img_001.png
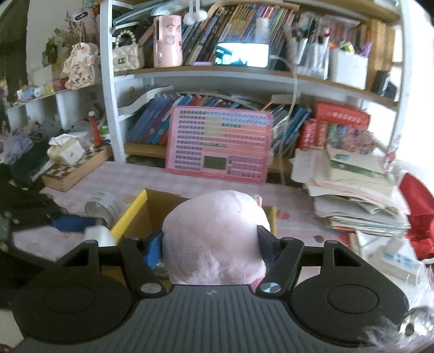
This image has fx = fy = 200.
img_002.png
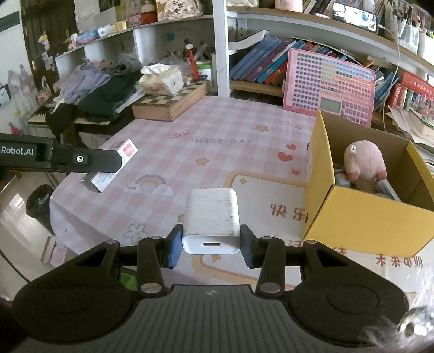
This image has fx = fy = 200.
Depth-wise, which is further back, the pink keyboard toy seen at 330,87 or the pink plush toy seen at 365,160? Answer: pink keyboard toy
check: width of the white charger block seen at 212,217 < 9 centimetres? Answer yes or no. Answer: Yes.
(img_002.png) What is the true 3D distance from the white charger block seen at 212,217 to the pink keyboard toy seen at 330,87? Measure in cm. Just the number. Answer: 62.9
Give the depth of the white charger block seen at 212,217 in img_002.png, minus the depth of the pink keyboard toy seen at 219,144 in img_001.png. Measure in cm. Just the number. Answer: -46.6
